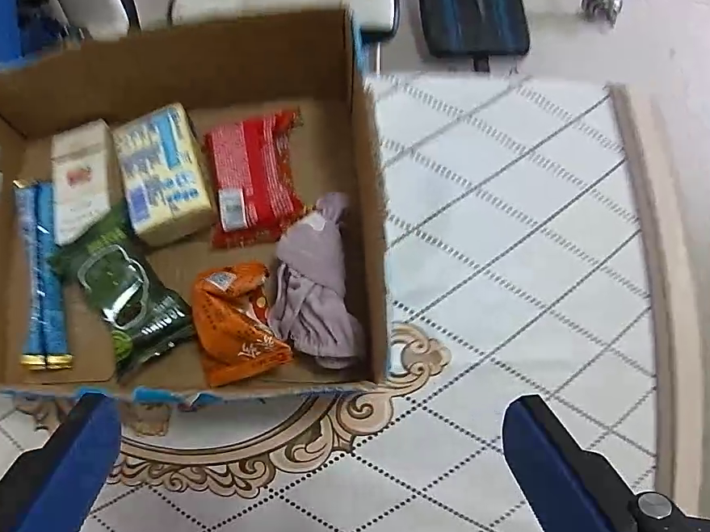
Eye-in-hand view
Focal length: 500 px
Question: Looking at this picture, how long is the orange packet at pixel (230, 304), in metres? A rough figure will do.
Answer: 0.07 metres

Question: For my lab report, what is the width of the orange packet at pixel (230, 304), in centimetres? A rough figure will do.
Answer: 5 centimetres

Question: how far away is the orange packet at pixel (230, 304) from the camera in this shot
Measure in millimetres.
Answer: 326 millimetres

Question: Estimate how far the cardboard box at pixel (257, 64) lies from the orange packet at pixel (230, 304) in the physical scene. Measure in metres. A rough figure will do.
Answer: 0.19 metres

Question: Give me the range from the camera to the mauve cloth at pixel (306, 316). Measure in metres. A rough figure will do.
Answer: 0.32 metres

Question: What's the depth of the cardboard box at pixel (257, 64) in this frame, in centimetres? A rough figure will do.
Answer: 37 centimetres

